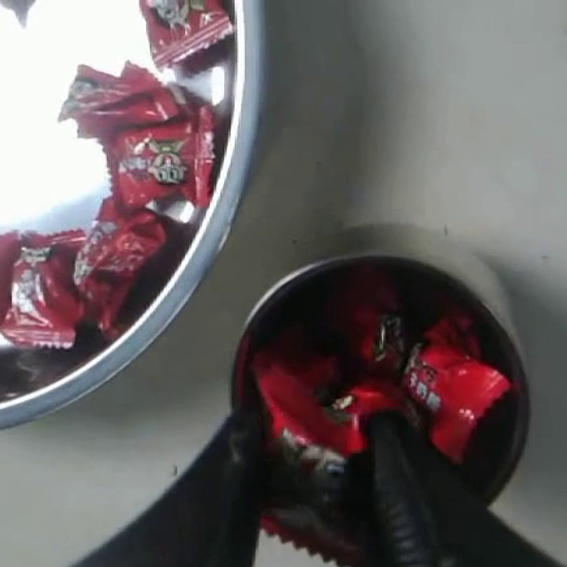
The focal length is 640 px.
Input: Distance from the end of the fingers to the red candy at pixel (x=309, y=514), please. In inches, please.
Output: 0.6
